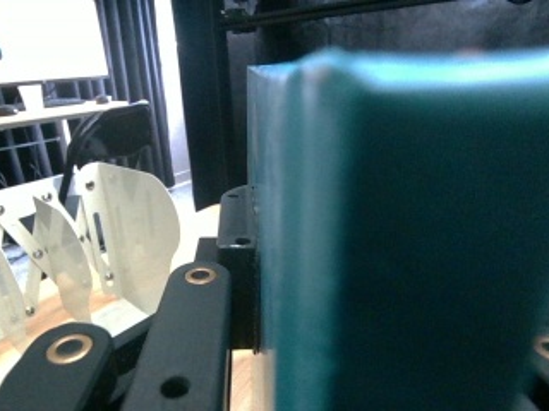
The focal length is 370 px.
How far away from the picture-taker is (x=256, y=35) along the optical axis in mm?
1527

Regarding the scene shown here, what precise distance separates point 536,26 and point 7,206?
3.883ft

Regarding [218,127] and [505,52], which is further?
[218,127]

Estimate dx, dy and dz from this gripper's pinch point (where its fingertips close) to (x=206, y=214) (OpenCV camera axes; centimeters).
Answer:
(-12.5, 1.0, 56.9)

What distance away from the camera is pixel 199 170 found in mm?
1610

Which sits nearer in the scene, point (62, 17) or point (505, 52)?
point (505, 52)

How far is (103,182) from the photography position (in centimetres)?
38.4

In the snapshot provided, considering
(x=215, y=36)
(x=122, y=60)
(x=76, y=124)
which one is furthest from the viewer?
(x=122, y=60)

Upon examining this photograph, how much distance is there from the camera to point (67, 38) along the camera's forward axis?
1.642m

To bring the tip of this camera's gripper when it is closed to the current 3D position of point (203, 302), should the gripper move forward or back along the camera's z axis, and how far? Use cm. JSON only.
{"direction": "back", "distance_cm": 4.4}

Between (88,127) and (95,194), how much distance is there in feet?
1.999

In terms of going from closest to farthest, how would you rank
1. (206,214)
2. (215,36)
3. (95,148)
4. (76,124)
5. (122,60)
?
1. (206,214)
2. (95,148)
3. (215,36)
4. (76,124)
5. (122,60)

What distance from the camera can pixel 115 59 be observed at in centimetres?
205.9

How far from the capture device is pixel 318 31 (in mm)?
1347

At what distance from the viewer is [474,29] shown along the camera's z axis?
1057mm

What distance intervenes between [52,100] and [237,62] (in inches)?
33.74

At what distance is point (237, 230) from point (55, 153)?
218.8cm

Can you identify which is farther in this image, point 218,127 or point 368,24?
point 218,127

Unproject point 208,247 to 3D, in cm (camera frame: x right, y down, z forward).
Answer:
(-1.8, 1.1, 9.9)

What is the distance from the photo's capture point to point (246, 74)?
158.6cm

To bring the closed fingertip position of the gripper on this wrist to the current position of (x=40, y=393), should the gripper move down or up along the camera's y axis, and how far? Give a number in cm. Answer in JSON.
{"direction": "down", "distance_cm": 1.9}

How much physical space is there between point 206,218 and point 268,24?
1028 millimetres

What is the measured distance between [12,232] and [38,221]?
0.94 inches

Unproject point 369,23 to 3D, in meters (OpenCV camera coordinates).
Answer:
(0.303, -0.588, 1.229)

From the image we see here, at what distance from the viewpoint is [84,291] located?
0.323 meters

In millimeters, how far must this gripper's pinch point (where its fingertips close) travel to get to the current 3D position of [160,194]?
229

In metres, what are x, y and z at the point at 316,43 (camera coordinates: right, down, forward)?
(0.149, -0.586, 1.364)
